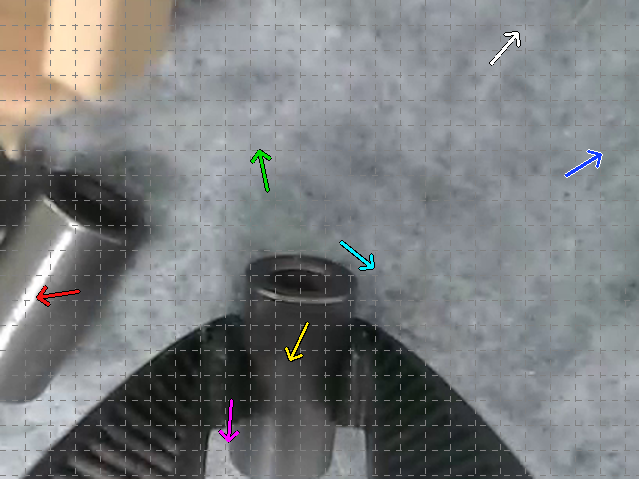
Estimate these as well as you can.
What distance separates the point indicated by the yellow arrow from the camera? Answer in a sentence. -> The camera is 0.110 meters from the point indicated by the yellow arrow.
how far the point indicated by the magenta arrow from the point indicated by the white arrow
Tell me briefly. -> Roughly 0.087 meters in a straight line.
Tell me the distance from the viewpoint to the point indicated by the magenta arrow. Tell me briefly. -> Maybe 0.131 meters.
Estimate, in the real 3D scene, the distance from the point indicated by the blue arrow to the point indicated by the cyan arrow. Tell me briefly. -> Looks like 0.041 meters.
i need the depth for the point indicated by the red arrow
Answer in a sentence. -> The point indicated by the red arrow sits about 0.105 meters away.
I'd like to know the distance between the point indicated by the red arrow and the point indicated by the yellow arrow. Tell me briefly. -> About 0.038 meters, straight-line.
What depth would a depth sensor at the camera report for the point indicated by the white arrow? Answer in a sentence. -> The depth is 0.108 meters.
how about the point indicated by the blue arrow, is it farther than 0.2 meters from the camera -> Nope.
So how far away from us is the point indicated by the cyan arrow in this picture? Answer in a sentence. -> It's roughly 0.120 meters from the lens.
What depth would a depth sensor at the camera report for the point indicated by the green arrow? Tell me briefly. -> Roughly 0.114 meters from the viewpoint.
